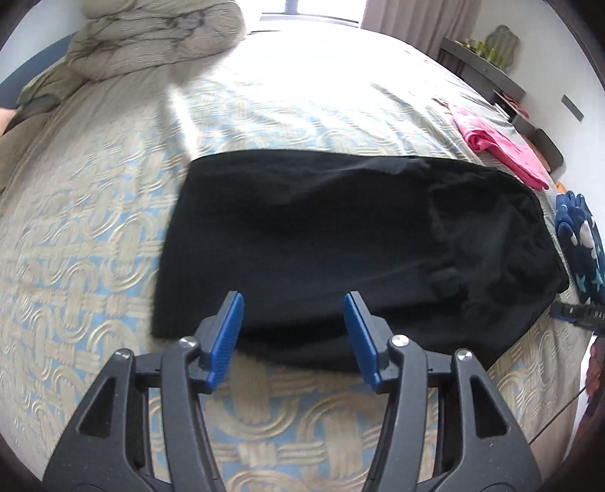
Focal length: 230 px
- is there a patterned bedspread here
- Yes
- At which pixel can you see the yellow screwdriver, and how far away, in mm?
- Not found
